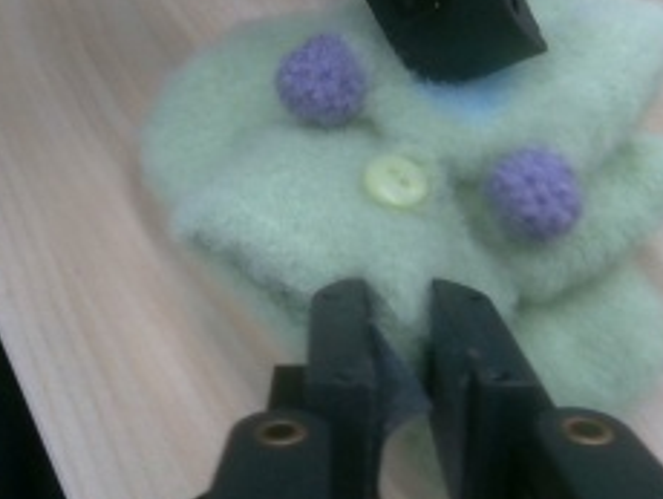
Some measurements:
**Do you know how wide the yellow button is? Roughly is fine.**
around 10 mm

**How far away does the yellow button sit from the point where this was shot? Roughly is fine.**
around 100 mm

